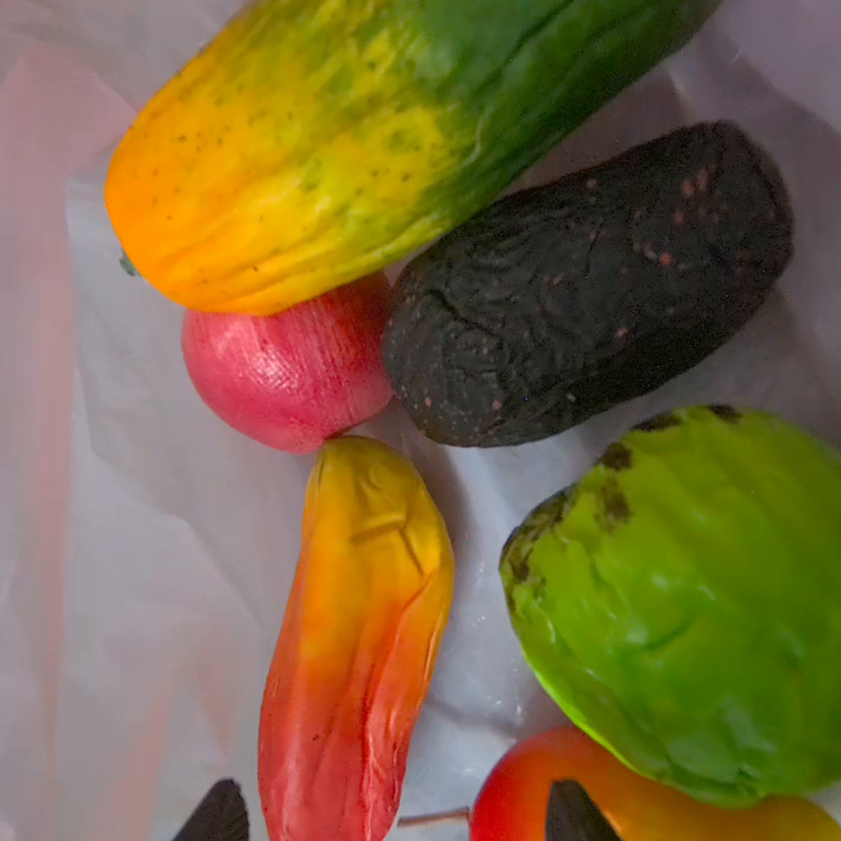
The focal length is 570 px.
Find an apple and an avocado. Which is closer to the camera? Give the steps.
Apple: pixel (289, 368), depth ≈ 14.8 cm
Avocado: pixel (588, 289), depth ≈ 11.2 cm
Comparison: 11.2 < 14.8
Closer to the camera: avocado
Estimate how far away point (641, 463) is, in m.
0.095
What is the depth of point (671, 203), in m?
0.106
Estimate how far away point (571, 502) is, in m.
0.106
